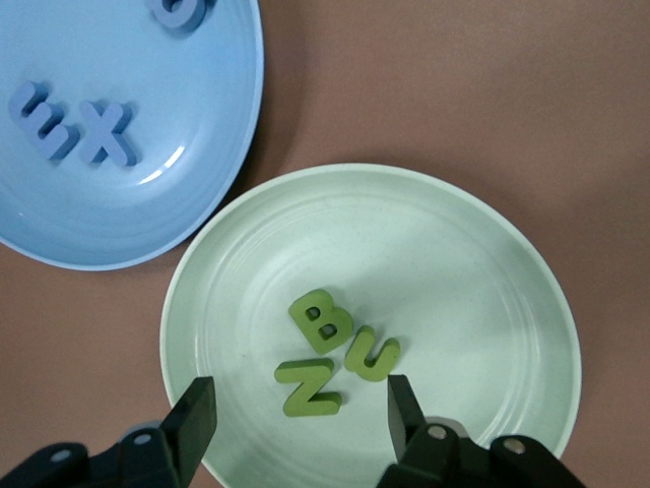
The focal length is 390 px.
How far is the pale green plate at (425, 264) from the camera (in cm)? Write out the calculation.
True size ~ 19.2 cm
Edges: (161, 358), (560, 290)
Size in the image = sqrt((560 - 161)**2 + (358 - 290)**2) = 405 px
Depth = focal length * true size / size in the image = 390 * 19.2 / 405 = 18.5 cm
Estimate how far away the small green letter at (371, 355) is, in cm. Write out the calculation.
True size ~ 2.4 cm
Edges: (351, 345), (393, 366)
Size in the image = sqrt((393 - 351)**2 + (366 - 345)**2) = 47 px
Depth = focal length * true size / size in the image = 390 * 2.4 / 47 = 19.9 cm
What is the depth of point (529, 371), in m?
0.186
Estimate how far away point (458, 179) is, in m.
0.188
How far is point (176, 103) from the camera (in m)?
0.199
